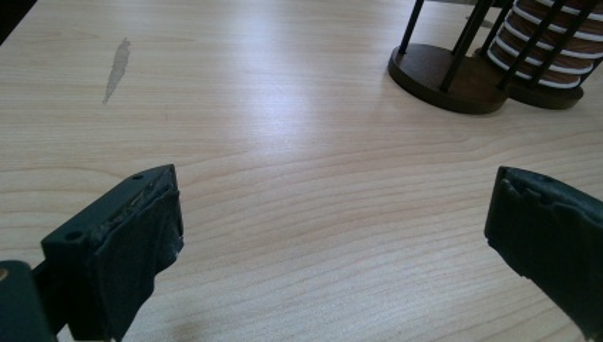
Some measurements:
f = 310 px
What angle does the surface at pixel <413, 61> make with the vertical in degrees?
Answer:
89
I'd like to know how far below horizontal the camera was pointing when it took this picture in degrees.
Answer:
44
